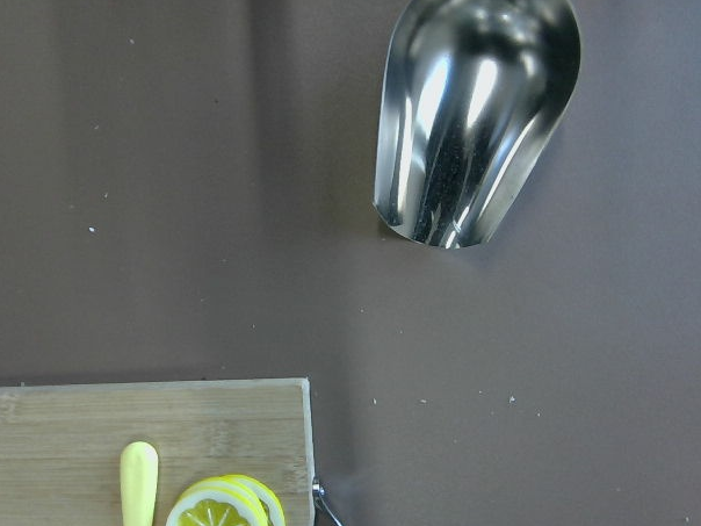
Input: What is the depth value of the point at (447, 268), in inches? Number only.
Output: 12.6
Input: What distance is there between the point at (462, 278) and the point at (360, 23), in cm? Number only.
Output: 16.3
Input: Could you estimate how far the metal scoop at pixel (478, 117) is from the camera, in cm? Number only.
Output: 28.9
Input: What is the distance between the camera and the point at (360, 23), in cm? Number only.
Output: 31.9
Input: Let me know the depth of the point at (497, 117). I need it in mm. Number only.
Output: 286
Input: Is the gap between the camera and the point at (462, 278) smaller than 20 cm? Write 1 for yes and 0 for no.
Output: 0
